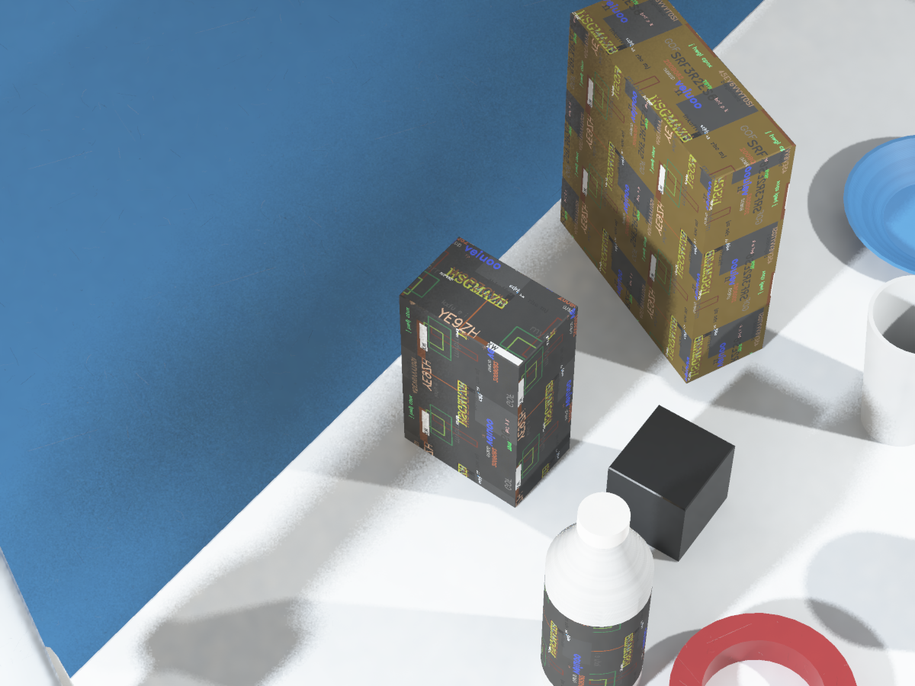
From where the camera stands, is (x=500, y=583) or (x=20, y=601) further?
(x=500, y=583)

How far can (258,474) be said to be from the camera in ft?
7.646

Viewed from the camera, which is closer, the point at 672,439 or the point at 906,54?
the point at 672,439

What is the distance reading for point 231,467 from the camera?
7.664 feet

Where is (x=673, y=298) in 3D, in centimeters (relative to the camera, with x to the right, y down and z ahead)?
(14.5, -3.0, 152.0)

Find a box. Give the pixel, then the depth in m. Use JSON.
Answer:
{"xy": [672, 480], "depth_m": 1.437}

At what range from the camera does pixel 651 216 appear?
149.9 cm

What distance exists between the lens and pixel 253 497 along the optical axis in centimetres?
231.3

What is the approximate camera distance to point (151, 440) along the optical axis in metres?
2.357

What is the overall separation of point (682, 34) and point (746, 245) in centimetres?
14.3

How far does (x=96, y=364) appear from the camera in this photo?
2419mm

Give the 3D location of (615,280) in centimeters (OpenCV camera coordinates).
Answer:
(11.2, -4.4, 160.0)

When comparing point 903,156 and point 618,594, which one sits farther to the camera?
point 903,156

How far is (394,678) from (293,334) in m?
1.056

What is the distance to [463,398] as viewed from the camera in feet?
4.739

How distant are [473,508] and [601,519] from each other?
0.226 meters

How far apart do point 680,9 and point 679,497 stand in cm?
141.8

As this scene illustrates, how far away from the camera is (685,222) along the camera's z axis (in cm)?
145.5
